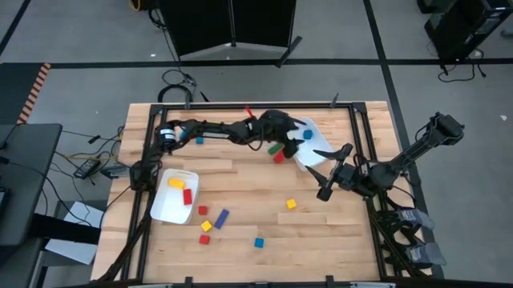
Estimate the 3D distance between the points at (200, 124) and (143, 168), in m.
0.276
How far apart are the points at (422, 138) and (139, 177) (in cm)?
90.6
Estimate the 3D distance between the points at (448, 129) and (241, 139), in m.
0.622
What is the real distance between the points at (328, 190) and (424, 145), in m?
0.303
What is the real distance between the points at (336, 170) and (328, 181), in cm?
3.9
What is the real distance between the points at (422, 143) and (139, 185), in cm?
92.8
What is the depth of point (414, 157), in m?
0.729
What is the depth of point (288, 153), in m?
0.910
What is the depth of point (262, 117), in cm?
82.4
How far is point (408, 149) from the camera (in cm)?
73.8
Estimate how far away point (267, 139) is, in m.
0.915
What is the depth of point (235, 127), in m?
0.841
